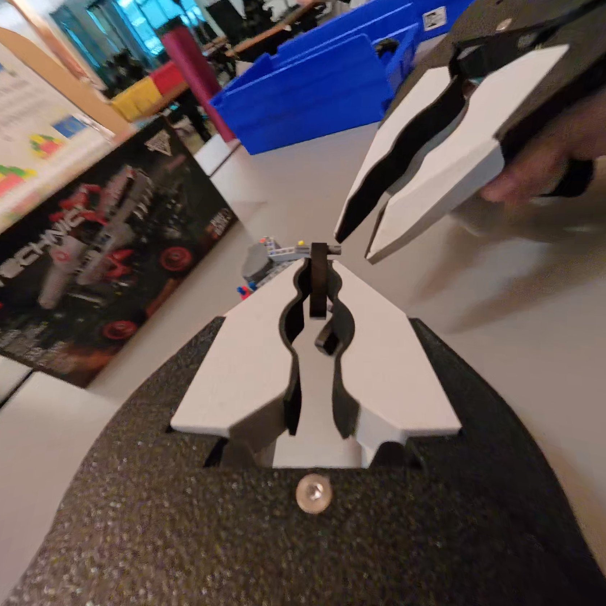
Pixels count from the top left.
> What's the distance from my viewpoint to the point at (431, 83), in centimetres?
About 14.2 centimetres.
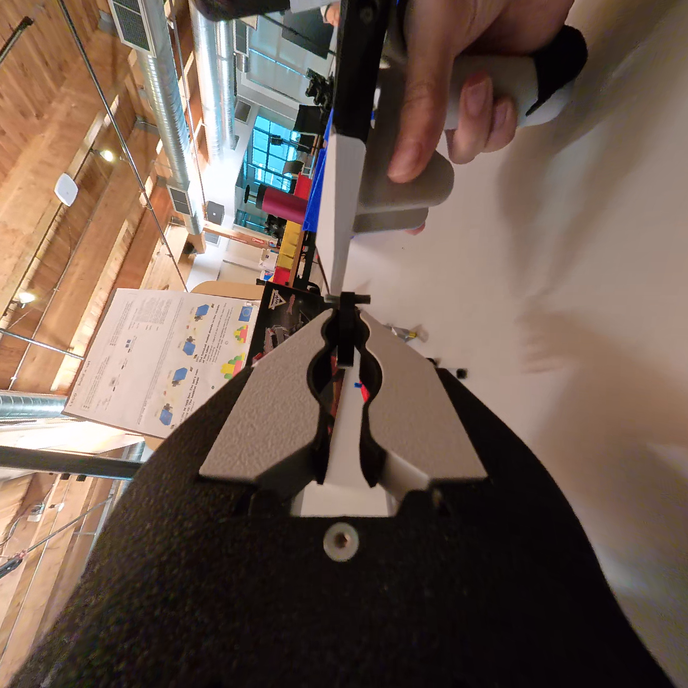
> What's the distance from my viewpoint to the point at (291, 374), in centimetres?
About 9.4 centimetres.
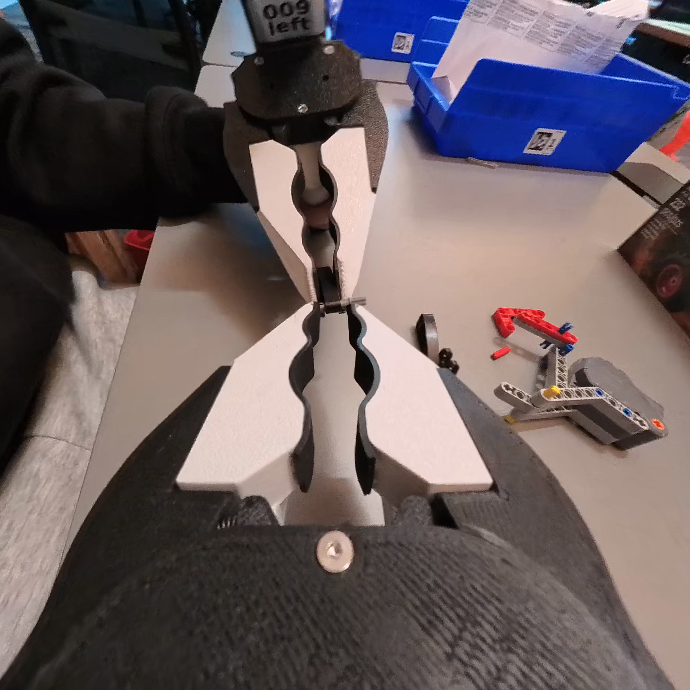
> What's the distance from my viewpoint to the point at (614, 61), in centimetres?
About 46.0 centimetres.
